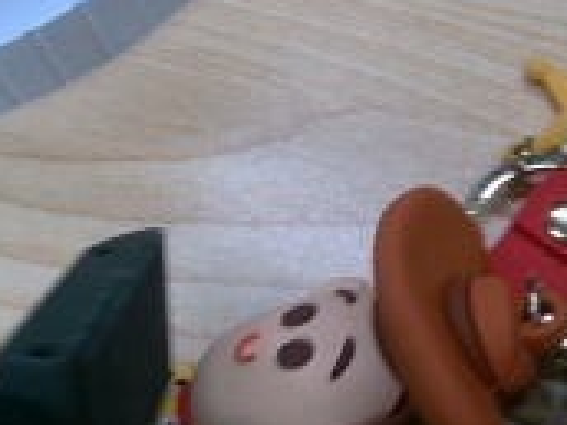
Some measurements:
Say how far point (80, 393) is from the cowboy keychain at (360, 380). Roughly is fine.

34 mm

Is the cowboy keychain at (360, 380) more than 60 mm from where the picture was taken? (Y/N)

Y

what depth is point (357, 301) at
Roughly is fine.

92 mm

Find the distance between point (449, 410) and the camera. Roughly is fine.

73 mm

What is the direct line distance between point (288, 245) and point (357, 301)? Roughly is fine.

32 mm

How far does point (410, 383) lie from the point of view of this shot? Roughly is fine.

74 mm

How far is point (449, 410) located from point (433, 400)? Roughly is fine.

2 mm

